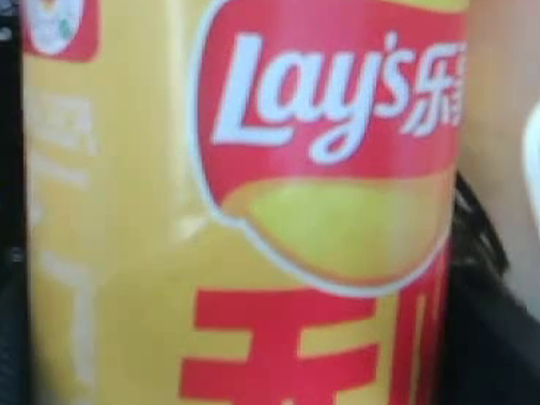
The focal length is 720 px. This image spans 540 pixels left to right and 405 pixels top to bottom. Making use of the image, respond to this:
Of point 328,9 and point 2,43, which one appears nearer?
point 328,9

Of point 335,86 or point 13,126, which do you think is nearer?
point 335,86

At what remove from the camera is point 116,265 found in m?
0.08

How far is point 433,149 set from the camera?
8.8 cm

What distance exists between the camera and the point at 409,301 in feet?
0.30

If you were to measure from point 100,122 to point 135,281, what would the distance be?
0.060ft

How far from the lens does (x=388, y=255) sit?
0.09 metres

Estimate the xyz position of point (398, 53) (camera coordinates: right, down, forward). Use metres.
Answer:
(0.014, -0.017, 0.080)

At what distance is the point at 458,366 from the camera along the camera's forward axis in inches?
4.02

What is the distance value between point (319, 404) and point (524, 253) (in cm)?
5.8

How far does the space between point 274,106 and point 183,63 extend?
0.01 m

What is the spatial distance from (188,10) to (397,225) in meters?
0.04

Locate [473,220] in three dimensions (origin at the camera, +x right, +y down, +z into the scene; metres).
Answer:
(0.035, 0.003, 0.128)

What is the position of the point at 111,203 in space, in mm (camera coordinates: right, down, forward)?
(-18, 0, 81)

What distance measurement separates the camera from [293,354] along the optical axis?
0.08 m

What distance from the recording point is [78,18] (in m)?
0.08

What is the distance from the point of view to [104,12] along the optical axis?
0.246 ft

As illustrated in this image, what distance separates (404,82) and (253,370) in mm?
37

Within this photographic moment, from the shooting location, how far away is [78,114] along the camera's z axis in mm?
80

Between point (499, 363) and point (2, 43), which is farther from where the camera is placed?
point (2, 43)

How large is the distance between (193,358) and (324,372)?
15 mm
